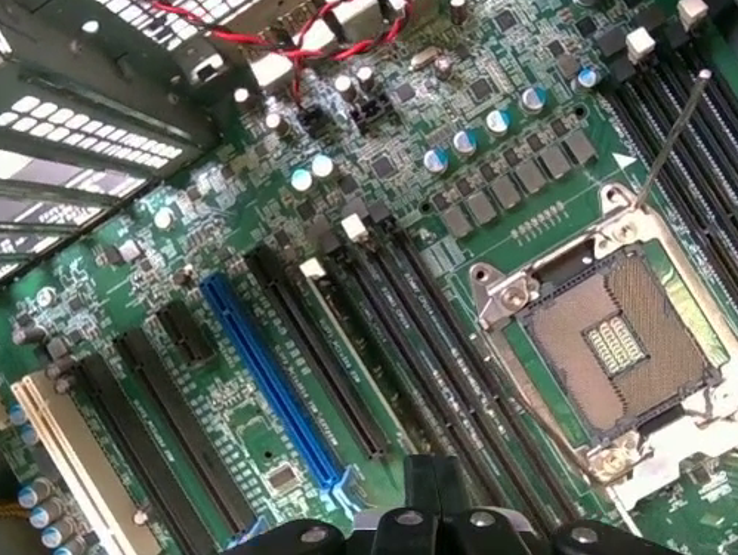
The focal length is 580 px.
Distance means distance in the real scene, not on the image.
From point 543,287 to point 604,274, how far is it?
2.2 centimetres

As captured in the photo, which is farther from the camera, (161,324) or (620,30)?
(161,324)

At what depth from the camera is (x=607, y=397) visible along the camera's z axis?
21.2cm

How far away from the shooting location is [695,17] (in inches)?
7.29

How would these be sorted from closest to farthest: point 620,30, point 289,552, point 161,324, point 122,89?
point 289,552, point 122,89, point 620,30, point 161,324

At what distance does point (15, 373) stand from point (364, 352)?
0.14 m

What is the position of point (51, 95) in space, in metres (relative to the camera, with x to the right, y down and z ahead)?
(-0.075, -0.043, 0.136)

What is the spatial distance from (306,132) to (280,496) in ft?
0.47

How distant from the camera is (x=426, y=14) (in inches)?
8.06

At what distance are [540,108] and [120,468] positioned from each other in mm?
215

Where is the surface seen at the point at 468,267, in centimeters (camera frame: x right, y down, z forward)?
(3.7, -0.4, 21.8)

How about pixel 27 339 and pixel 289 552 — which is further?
pixel 27 339

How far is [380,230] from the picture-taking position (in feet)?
0.72

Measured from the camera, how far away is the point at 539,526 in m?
0.22

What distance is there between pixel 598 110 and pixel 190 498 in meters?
0.22

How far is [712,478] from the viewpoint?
0.694 ft

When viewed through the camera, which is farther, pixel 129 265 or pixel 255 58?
pixel 129 265

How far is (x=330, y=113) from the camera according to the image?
8.67 inches

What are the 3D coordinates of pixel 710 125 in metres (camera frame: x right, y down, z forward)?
(0.121, -0.054, 0.199)

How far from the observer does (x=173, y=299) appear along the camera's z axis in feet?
0.76

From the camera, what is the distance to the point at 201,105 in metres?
0.22

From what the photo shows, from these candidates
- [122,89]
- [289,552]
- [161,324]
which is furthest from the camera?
[161,324]

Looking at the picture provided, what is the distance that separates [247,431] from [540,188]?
14.6 centimetres
